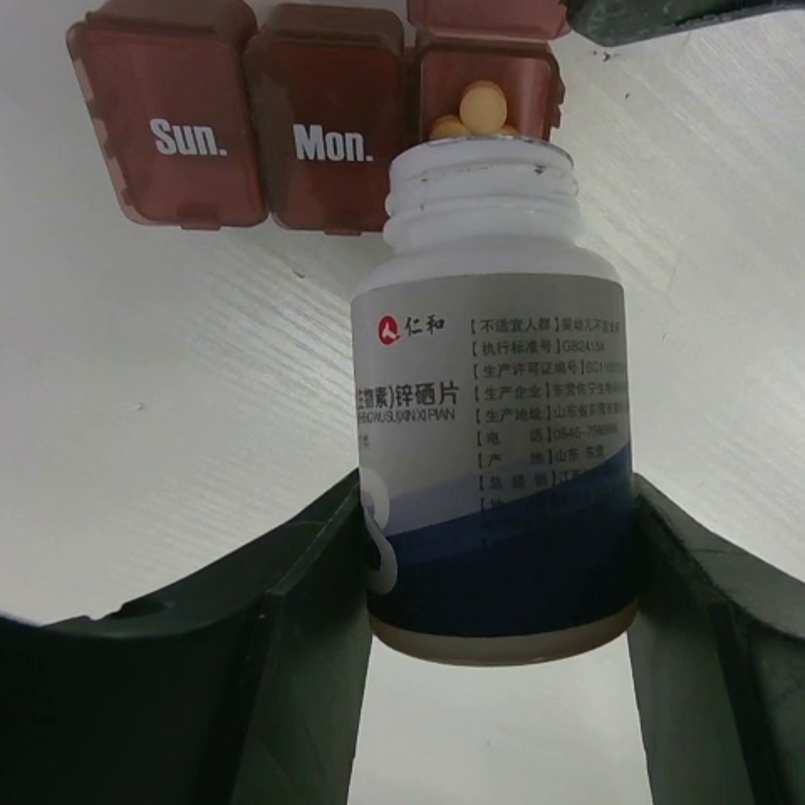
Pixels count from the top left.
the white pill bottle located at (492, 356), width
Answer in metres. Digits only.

0.046

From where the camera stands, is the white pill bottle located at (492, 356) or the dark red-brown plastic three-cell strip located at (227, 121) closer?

white pill bottle

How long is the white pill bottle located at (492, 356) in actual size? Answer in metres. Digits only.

0.082

